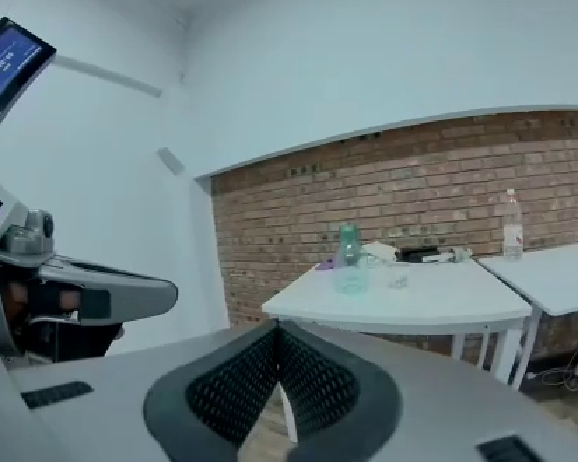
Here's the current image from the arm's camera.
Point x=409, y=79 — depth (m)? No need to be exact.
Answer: 0.8 m.
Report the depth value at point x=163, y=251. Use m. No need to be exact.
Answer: 1.4 m.
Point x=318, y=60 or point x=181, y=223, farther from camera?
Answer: Point x=181, y=223.
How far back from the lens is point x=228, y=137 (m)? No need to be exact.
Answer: 1.3 m.
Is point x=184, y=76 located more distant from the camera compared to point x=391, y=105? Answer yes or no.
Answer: Yes.
